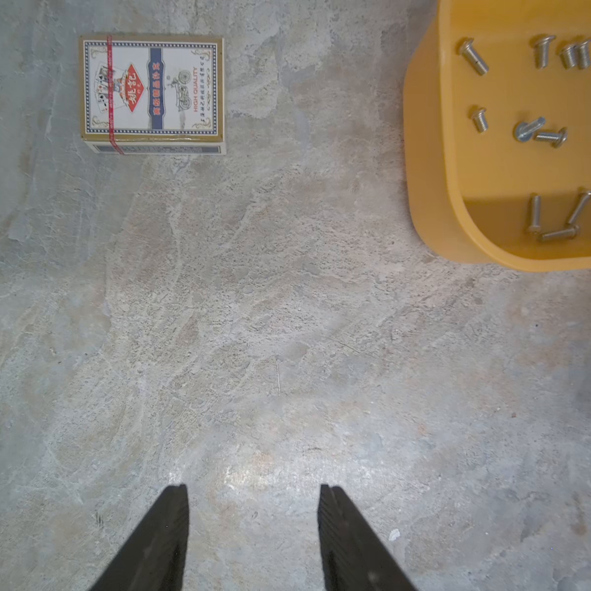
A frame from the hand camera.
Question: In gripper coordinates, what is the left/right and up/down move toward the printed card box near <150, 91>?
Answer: 63 millimetres to the left, then 108 millimetres up

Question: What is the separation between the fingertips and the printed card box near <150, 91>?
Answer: around 212 millimetres

